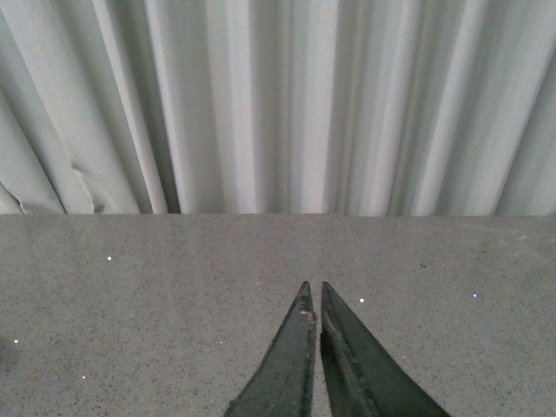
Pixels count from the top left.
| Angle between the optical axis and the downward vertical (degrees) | 60 |
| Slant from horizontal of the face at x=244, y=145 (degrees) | 89 |
